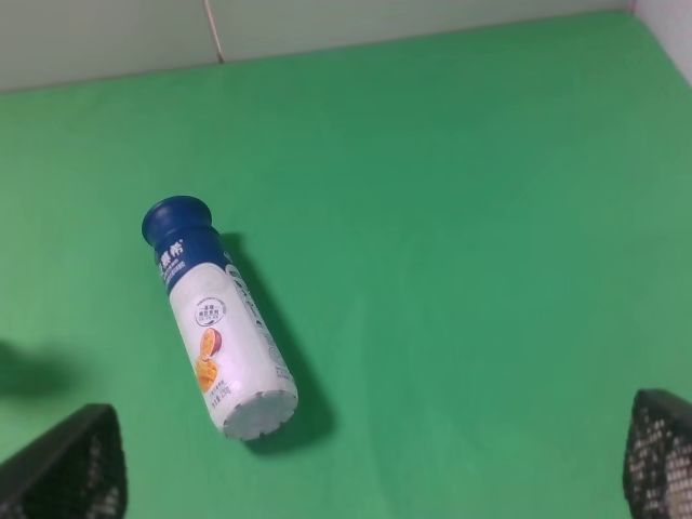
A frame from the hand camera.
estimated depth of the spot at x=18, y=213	533 millimetres
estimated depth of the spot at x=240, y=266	482 millimetres
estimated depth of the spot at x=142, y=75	631 millimetres
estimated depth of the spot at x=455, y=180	522 millimetres
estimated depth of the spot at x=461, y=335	431 millimetres
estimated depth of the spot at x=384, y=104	586 millimetres
